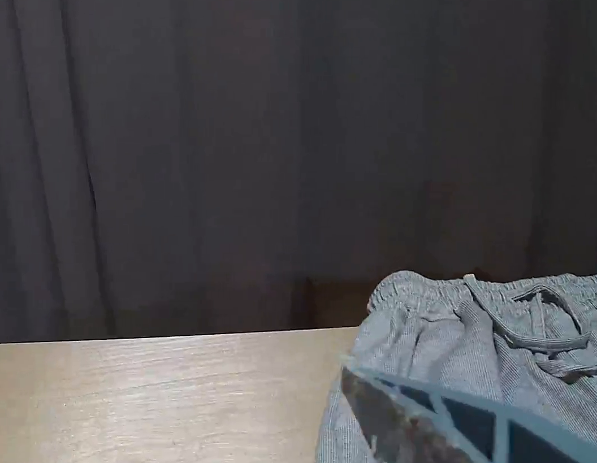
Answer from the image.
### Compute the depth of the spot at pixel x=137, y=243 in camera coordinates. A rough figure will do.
106 cm

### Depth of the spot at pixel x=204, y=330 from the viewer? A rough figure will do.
117 cm

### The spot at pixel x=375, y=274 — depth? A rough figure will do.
119 cm

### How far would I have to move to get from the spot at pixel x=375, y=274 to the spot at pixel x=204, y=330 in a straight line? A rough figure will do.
38 cm

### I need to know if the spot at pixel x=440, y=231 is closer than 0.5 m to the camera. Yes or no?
No

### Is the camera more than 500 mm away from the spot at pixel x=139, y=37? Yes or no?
Yes

